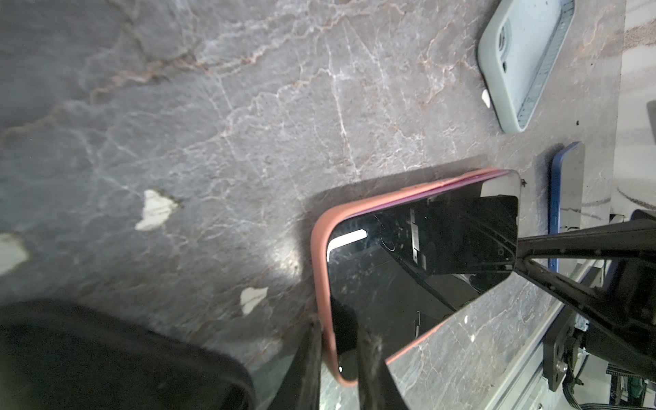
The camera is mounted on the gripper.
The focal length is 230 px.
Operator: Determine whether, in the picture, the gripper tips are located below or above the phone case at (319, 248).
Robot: In the picture, the gripper tips are below the phone case at (319, 248).
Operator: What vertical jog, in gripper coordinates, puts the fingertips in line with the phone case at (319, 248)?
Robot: It's 0.036 meters up.
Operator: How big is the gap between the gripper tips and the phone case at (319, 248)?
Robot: 0.037 meters, roughly.
